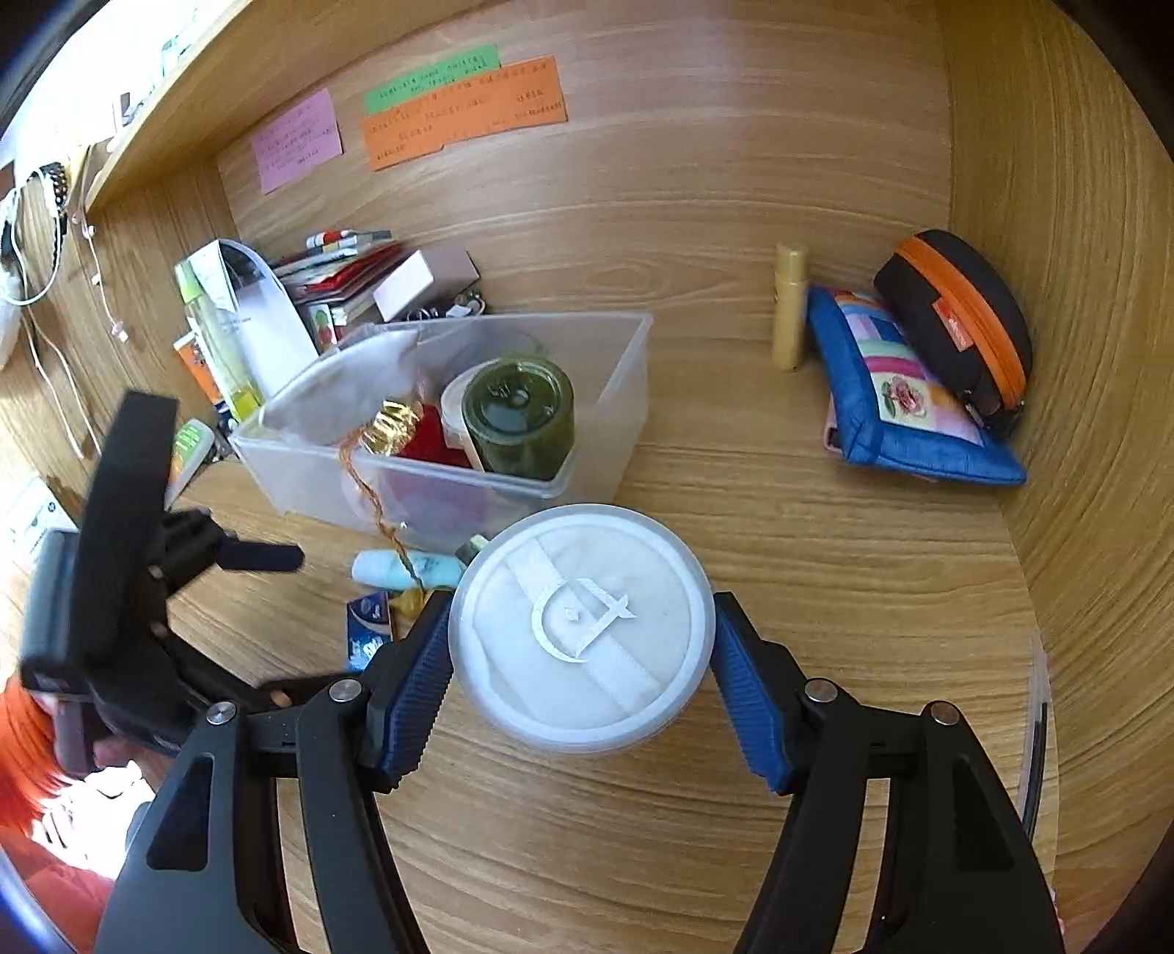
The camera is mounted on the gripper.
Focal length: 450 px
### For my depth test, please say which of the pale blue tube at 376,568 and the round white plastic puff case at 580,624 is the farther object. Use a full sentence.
In this photo, of the pale blue tube at 376,568 and the round white plastic puff case at 580,624, the more distant one is the pale blue tube.

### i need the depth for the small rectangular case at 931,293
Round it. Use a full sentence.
From the lens, the small rectangular case at 931,293 is about 7 inches away.

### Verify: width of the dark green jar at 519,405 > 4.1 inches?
nope

